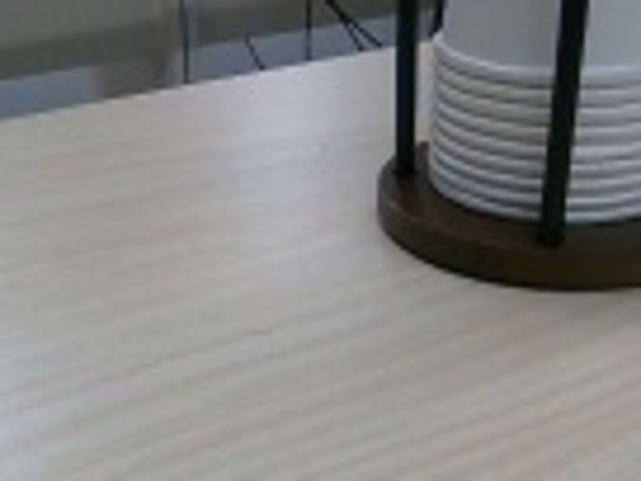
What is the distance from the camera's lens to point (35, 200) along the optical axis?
13.93 inches

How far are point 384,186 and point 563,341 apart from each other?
0.088m

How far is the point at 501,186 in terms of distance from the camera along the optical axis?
30.1 centimetres

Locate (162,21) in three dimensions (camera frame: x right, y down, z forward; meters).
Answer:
(-0.261, -0.358, 1.657)

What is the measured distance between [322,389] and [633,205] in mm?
114

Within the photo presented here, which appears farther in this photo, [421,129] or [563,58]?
[421,129]

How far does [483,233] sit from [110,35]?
55.64 inches

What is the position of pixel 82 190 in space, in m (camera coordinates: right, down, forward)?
(-0.086, -0.018, 0.360)

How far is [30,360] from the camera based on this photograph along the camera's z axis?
25.4 cm

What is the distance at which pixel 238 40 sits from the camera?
1762 millimetres

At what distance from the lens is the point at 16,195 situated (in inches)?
14.06

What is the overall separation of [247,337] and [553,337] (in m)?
0.078

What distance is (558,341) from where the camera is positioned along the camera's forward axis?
264mm

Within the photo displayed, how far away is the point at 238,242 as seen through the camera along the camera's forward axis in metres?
0.320

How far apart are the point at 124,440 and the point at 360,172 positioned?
177 millimetres

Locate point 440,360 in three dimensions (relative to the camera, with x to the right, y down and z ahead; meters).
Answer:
(0.029, 0.030, 0.256)

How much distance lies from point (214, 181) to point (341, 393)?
145 millimetres

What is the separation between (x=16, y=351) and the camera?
0.259 metres

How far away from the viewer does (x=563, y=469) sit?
21.7 centimetres
